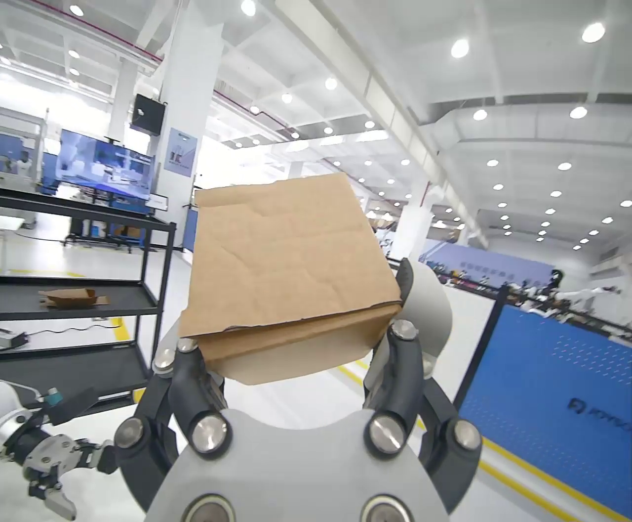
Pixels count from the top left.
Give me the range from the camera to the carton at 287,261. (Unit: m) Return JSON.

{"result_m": 0.10}

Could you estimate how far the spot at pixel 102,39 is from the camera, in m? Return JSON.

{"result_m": 3.10}

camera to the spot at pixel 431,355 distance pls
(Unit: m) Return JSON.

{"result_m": 0.08}

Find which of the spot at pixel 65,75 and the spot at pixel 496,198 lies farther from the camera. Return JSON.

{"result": "spot at pixel 496,198"}

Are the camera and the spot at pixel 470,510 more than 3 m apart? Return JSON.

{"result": false}

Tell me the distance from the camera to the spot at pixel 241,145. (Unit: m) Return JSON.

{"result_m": 5.51}

